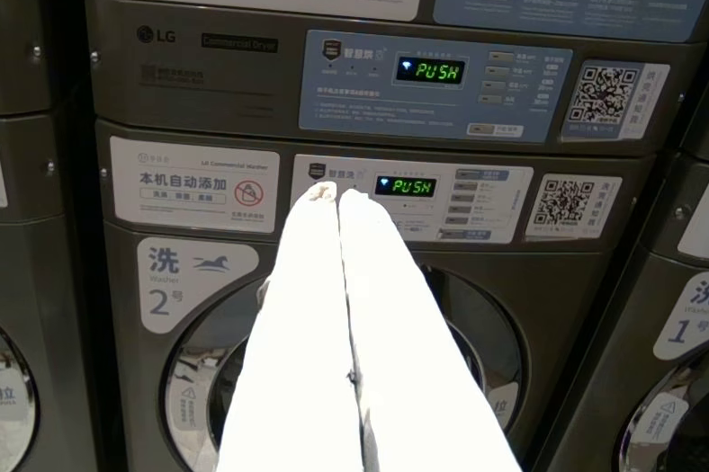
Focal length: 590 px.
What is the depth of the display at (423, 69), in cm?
60.8
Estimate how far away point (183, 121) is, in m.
0.621
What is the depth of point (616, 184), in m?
0.688
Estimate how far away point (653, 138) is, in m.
0.660
